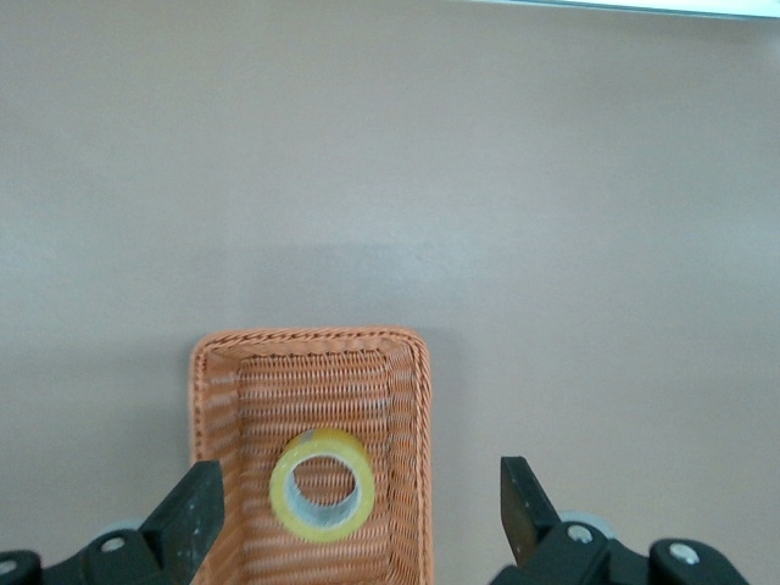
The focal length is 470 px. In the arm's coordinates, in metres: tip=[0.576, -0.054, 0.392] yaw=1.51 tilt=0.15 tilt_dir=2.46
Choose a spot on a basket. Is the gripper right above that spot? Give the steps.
Basket: pixel (263, 384)
Going straight down, the gripper lands at: (351, 350)
Error right in the image ~ -0.098 m
Error up in the image ~ -0.037 m
Image right, in the arm's axes = (cos(yaw), sin(yaw)) = (cos(1.51), sin(1.51)) = (0.061, 0.998)
Image up, in the arm's axes = (-sin(yaw), cos(yaw)) = (-0.998, 0.061)
Move = error right * image right + error up * image up = -0.098 * (0.061, 0.998) + (-0.037) * (-0.998, 0.061) = (0.031, -0.100) m
Target = tip + move = (0.576, -0.054) + (0.031, -0.100) = (0.607, -0.154) m
Distance to move = sqrt(0.031**2 + (-0.100)**2) = 0.105 m
Lined up (within 0.02 m)? 0.105 >= 0.02, so no
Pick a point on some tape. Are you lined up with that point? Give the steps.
Tape: pixel (318, 523)
Going straight down, the gripper lands at: (351, 350)
Error right in the image ~ -0.038 m
Error up in the image ~ -0.183 m
Image right, in the arm's axes = (cos(yaw), sin(yaw)) = (cos(1.51), sin(1.51)) = (0.061, 0.998)
Image up, in the arm's axes = (-sin(yaw), cos(yaw)) = (-0.998, 0.061)
Move = error right * image right + error up * image up = -0.038 * (0.061, 0.998) + (-0.183) * (-0.998, 0.061) = (0.180, -0.049) m
Target = tip + move = (0.576, -0.054) + (0.180, -0.049) = (0.756, -0.103) m
Distance to move = sqrt(0.180**2 + (-0.049)**2) = 0.187 m
Lined up (within 0.02 m)? 0.187 >= 0.02, so no
